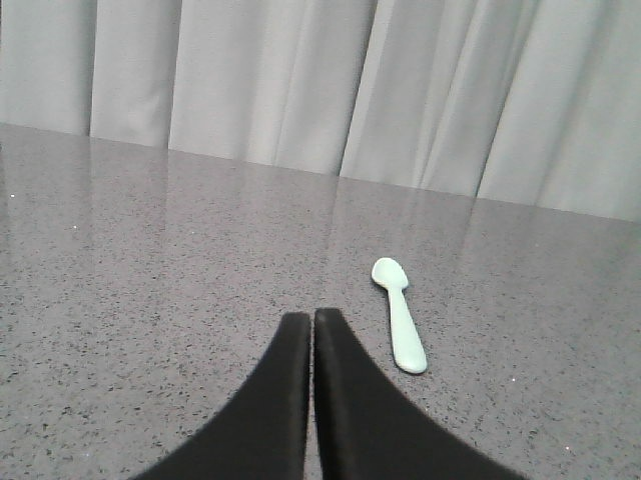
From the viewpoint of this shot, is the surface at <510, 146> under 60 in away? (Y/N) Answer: Y.
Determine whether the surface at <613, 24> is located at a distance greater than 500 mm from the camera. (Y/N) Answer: Y.
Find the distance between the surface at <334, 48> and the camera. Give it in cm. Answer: Roughly 73.3 cm.
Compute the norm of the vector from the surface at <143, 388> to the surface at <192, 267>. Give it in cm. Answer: It comes to 15.4 cm.
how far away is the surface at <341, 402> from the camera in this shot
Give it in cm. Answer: Its depth is about 7.9 cm.
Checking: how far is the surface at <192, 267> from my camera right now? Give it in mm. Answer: The surface at <192, 267> sits about 423 mm away.
